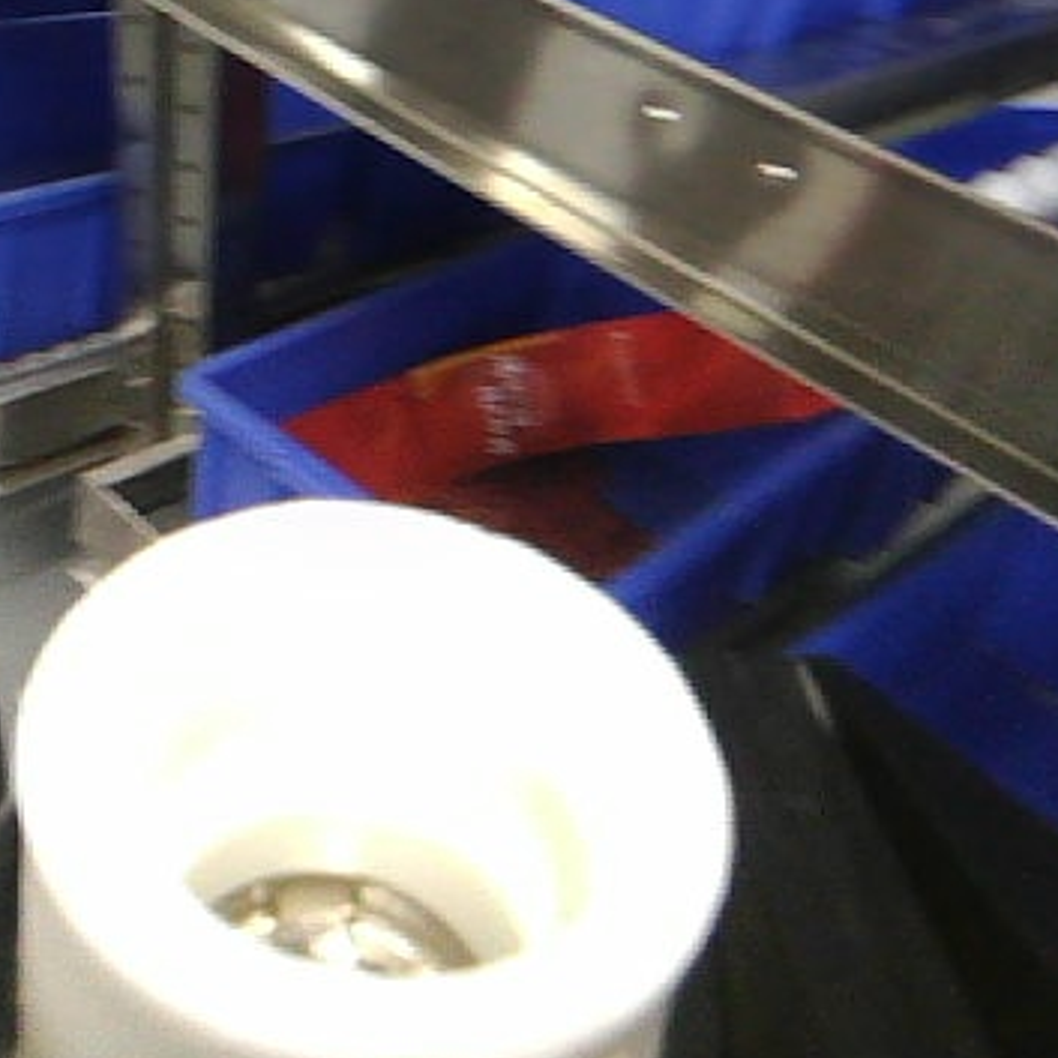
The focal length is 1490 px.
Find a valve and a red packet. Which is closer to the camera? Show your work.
Valve: pixel (376, 810), depth ≈ 10.4 cm
Red packet: pixel (564, 409), depth ≈ 127.4 cm
Depths: 10.4 < 127.4
Answer: valve
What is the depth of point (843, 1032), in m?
0.080
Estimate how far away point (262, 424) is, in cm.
105.4
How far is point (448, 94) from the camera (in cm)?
73.3
